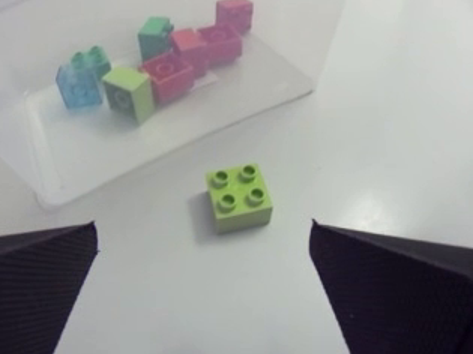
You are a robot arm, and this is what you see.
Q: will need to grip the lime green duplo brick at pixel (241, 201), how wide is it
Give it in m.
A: 0.032 m
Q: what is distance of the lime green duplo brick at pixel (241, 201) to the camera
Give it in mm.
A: 184 mm
